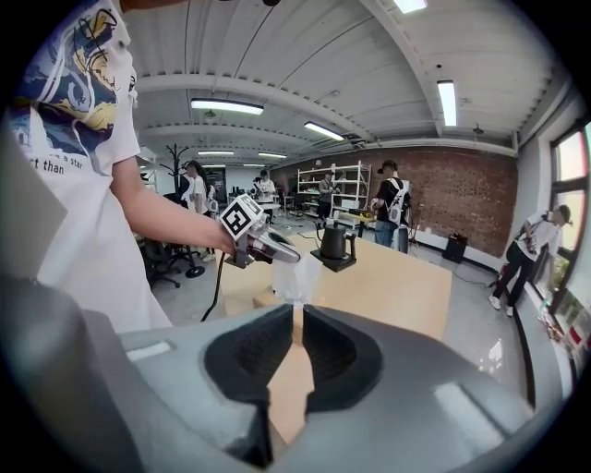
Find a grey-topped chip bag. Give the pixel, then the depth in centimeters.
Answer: I don't see the grey-topped chip bag anywhere in the frame.
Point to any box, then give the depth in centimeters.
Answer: (265, 300), 33.0cm
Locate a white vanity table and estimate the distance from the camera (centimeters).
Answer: I can't tell, because I don't see any white vanity table.
